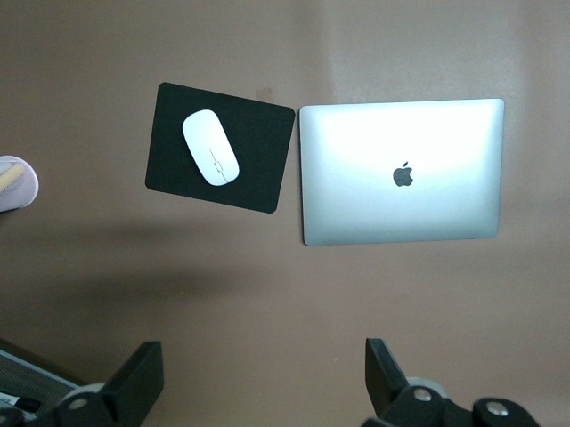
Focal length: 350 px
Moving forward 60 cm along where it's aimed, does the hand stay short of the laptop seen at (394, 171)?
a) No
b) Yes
a
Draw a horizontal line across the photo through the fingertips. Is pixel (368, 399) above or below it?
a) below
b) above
a
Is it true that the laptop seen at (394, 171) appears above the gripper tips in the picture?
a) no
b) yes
b
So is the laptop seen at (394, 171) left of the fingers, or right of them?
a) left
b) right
b
